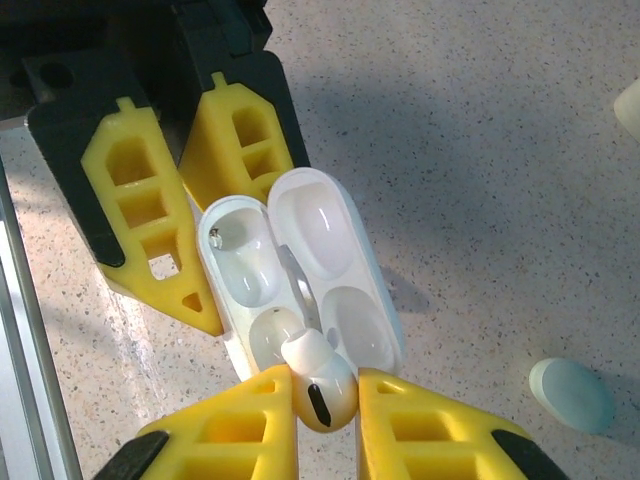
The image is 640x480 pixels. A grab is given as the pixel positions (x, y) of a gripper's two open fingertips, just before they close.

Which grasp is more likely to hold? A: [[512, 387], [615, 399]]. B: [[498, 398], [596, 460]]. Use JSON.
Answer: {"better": "A", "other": "slips"}

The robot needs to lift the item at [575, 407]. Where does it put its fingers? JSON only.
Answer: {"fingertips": [[542, 429], [580, 358]]}

